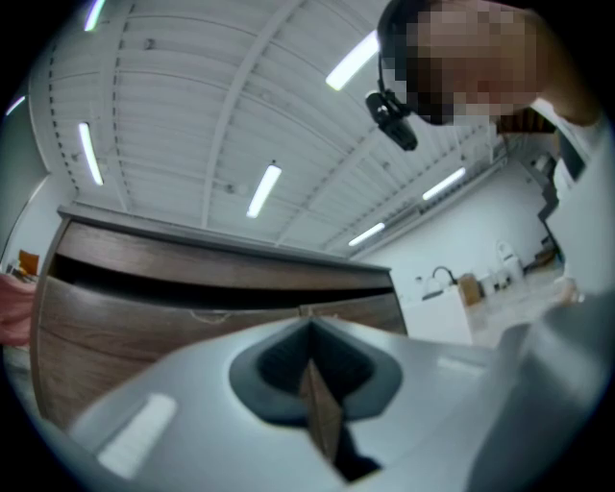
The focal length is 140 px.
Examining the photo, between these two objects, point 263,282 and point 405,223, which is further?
point 405,223

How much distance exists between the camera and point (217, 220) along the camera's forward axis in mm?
3002

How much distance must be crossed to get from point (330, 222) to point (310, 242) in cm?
105.8

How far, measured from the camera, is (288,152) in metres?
1.974

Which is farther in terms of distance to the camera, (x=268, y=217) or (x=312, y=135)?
(x=268, y=217)

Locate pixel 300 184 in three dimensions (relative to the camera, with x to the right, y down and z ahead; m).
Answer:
(-0.149, -1.151, 2.578)

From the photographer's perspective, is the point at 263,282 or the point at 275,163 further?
the point at 275,163

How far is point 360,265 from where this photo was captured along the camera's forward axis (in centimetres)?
34.9

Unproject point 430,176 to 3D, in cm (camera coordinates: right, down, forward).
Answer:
(261.1, -150.6, 237.6)

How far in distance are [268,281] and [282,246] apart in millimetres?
3935

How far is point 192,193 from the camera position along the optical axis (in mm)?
2230

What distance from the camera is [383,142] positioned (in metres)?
1.922

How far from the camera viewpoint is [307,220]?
3.544m

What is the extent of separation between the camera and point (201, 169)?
1880mm

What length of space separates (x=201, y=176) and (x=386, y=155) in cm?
323.1

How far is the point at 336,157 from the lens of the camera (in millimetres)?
2147

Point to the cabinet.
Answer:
(144,288)

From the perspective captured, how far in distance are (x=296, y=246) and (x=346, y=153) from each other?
112.38 inches
